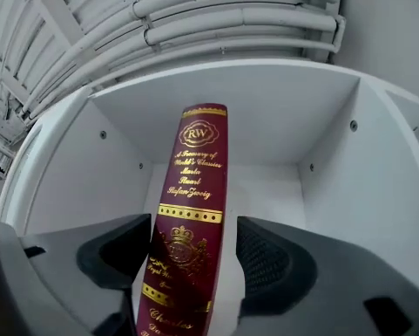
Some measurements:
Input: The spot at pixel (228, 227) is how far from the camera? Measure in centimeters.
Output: 26.6 cm
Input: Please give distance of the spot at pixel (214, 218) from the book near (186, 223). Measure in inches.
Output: 0.7 in
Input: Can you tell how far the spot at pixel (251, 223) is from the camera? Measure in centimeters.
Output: 7.6 cm
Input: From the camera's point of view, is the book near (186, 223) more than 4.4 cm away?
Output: yes
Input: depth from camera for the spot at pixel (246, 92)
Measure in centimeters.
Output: 14.4 cm
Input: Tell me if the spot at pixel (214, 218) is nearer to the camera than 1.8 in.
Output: no
